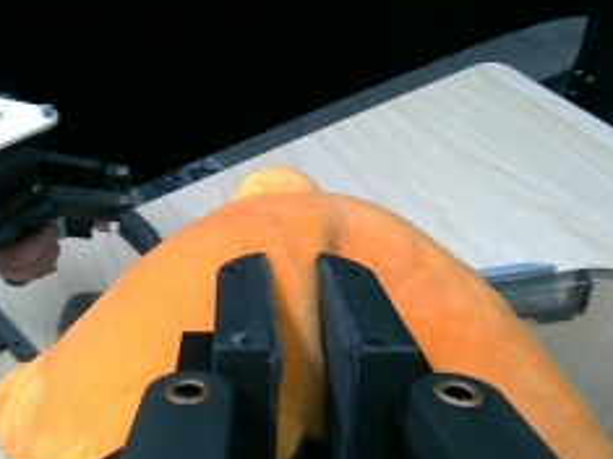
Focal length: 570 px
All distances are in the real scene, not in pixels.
**Question:** Next, the distance between the spot at x=504, y=139 and the spot at x=517, y=230. Spell it out.
**Answer:** twelve centimetres

**Question:** Is the spot at x=567, y=155 farther from the camera than the spot at x=481, y=436, or is it the other way around?
**Answer:** the spot at x=567, y=155

**Question:** The spot at x=504, y=139 and the spot at x=564, y=66: which of them is farther from the lens?
**Answer:** the spot at x=564, y=66

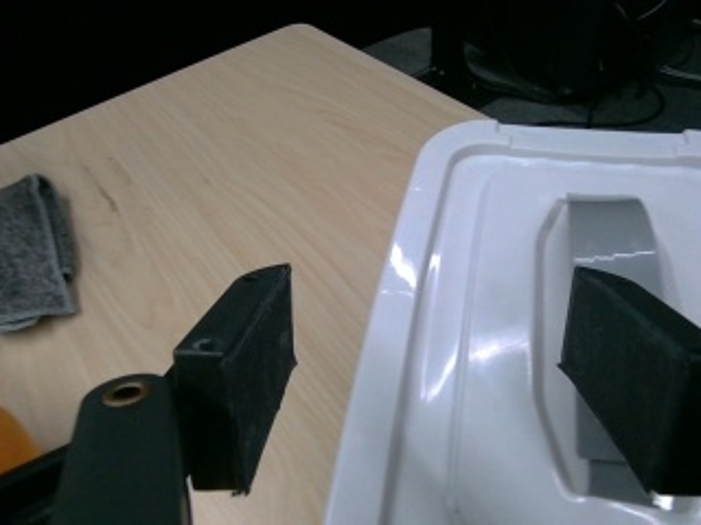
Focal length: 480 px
**Question:** Next, the distance between the spot at x=266, y=243 and the spot at x=498, y=162. Spell it out.
**Answer:** twenty-two centimetres

**Question:** Is the spot at x=257, y=403 farther from the camera than the spot at x=134, y=331, or is it the other way around?
**Answer:** the spot at x=134, y=331

**Question:** The spot at x=71, y=377 and the spot at x=498, y=162: which of them is farther from the lens?
**Answer:** the spot at x=71, y=377

